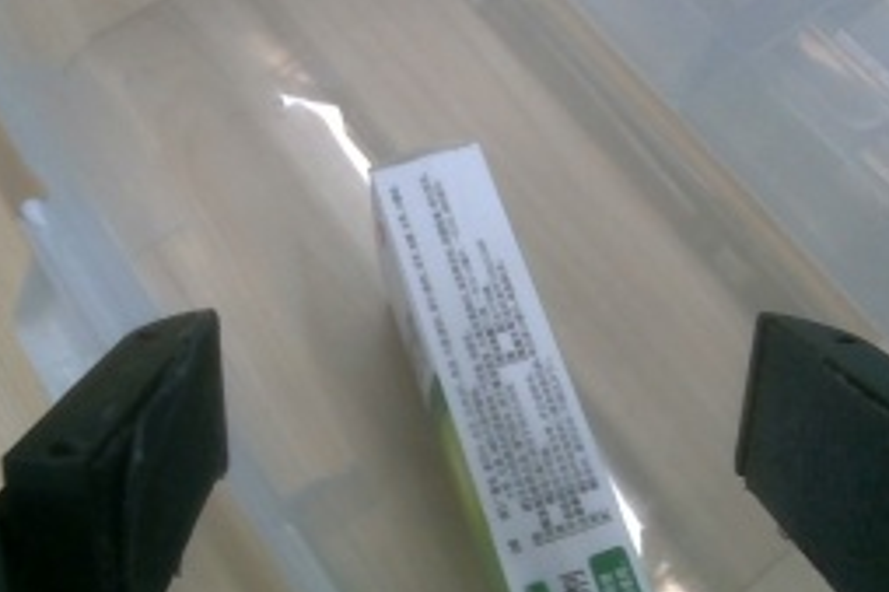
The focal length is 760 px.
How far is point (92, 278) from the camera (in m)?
0.169
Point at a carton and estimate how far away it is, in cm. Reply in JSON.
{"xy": [526, 478], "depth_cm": 15.7}
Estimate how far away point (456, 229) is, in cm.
17.4
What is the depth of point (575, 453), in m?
0.159
